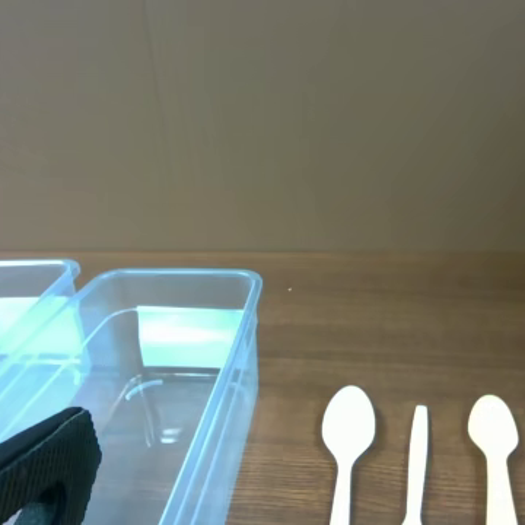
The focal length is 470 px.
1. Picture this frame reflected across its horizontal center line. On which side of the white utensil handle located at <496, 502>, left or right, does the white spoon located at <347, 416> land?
left
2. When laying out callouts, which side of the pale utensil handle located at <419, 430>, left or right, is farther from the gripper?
right
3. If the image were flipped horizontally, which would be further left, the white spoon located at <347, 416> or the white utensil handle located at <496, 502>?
the white utensil handle
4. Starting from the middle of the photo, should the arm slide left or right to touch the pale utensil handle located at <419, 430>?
right
